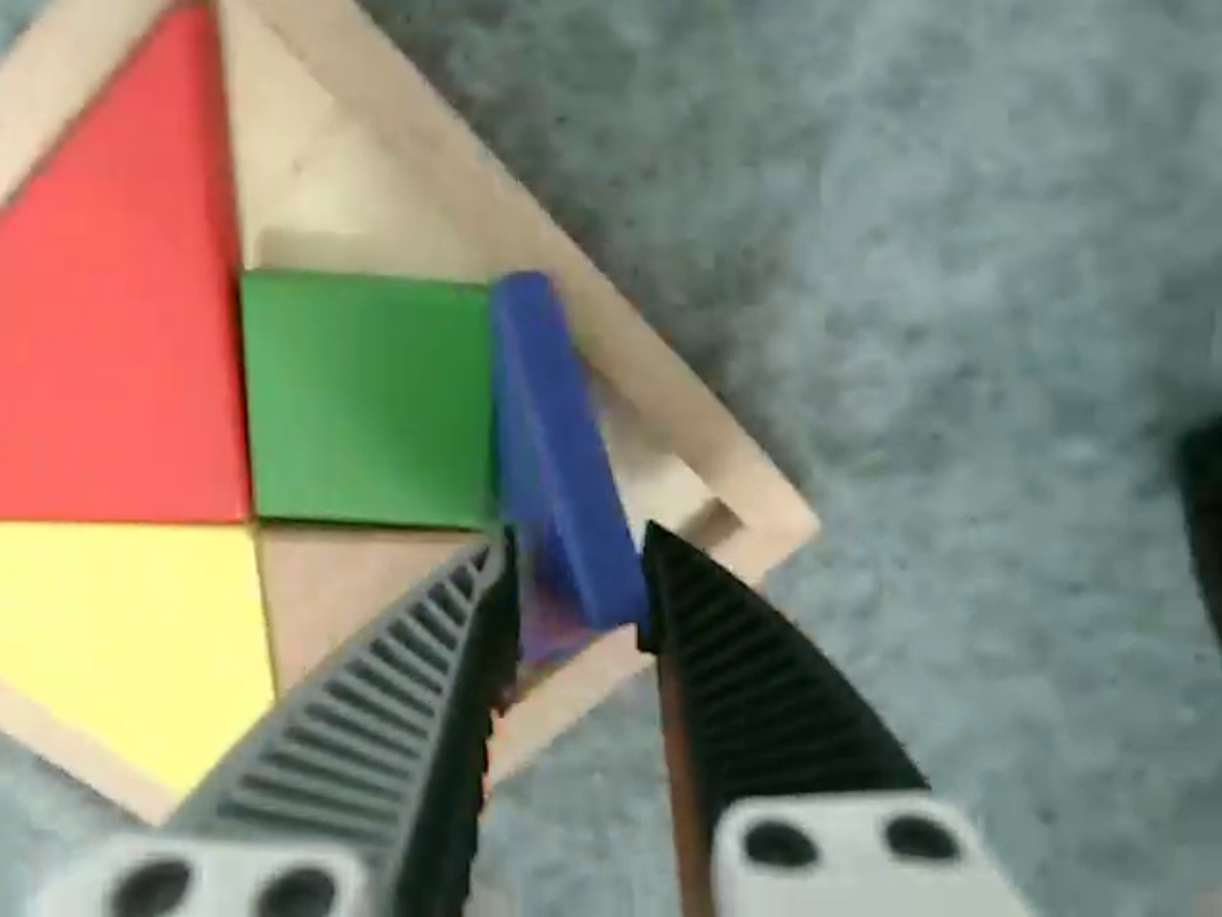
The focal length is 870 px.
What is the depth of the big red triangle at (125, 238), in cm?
12.2
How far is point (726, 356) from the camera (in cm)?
12.9
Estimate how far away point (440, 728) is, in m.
0.090
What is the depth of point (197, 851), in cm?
7.1
